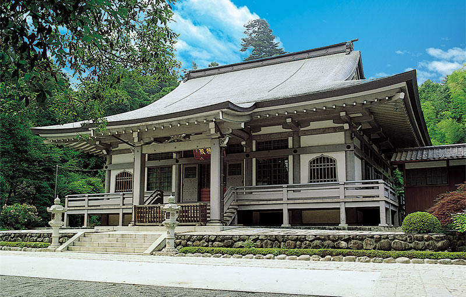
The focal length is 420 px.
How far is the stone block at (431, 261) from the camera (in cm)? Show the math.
Edge pixels: (424, 261), (438, 261)
Actual span: about 30.8 cm
Span in the image = 438 - 424 = 14 px
Distance from the camera = focal length * actual span / span in the image = 420 * 30.8 / 14 = 924.0 cm
